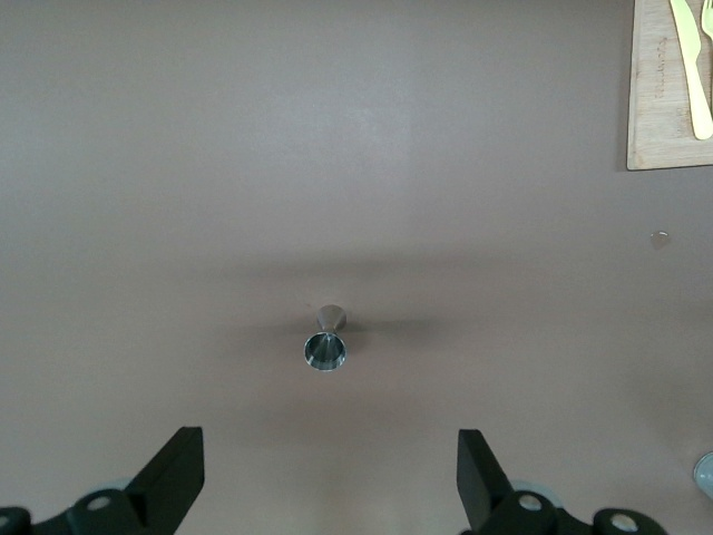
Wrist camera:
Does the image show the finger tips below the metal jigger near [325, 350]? Yes.
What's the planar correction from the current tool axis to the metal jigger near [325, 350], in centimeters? Shift 3.0 centimeters to the left and 5.8 centimeters down.
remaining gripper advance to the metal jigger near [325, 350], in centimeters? The metal jigger near [325, 350]: 33.4 centimeters.
